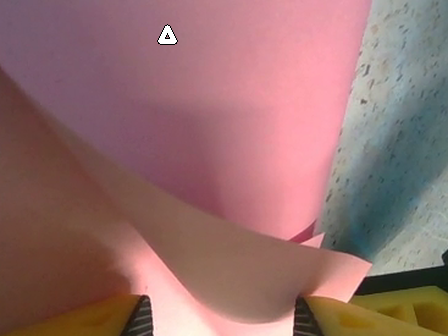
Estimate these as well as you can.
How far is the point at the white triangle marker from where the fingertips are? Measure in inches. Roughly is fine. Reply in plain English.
The point at the white triangle marker is located 2 in from the end effector's fingertips.

